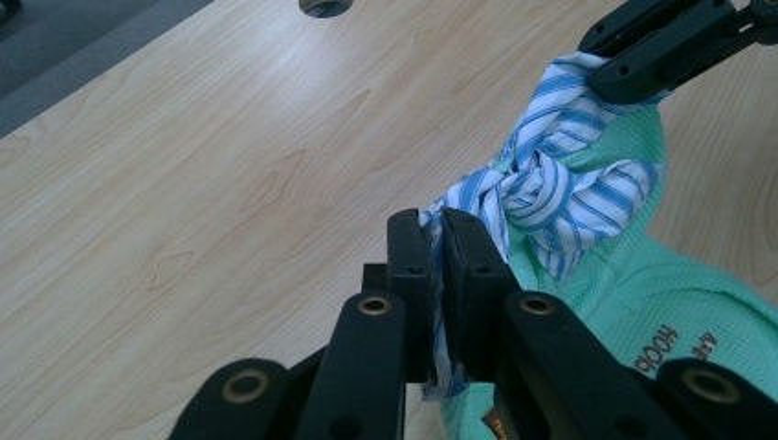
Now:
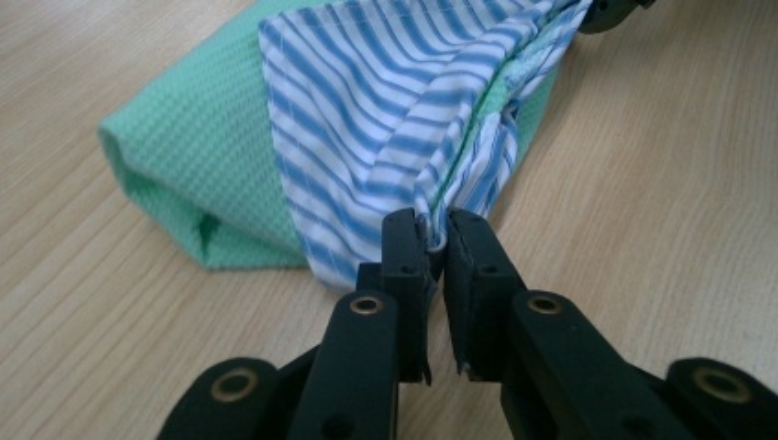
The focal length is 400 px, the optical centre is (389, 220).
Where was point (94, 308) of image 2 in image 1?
out of view
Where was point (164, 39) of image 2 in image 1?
hidden
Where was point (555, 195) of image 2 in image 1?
out of view
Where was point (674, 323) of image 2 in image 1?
out of view
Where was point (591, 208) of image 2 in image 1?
out of view
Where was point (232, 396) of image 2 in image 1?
on the gripper
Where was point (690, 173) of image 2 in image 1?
out of view
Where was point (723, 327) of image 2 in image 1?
out of view
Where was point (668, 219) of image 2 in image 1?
out of view
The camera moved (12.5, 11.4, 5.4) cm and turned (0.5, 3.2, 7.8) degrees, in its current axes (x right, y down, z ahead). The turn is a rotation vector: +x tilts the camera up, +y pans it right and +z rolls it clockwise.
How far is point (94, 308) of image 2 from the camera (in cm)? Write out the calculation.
In image 1: out of view, so can't triangulate
Depth ≈ 12.5 cm
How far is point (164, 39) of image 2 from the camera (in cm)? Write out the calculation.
In image 1: hidden, so can't triangulate
Depth ≈ 18.3 cm
